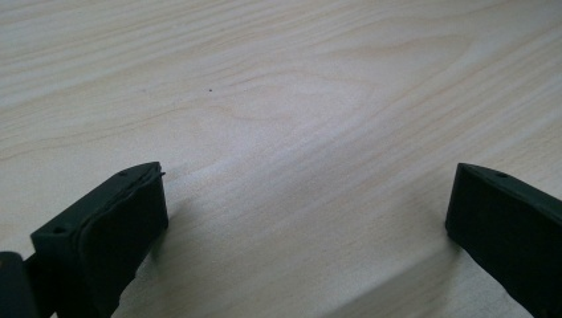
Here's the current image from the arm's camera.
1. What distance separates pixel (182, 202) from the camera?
0.100 m
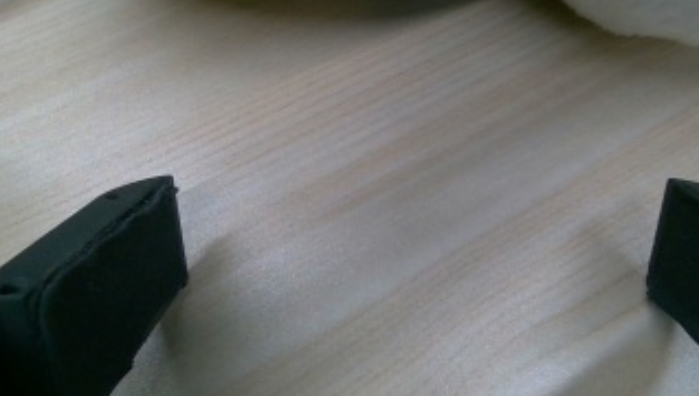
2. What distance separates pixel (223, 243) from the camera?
0.103 m
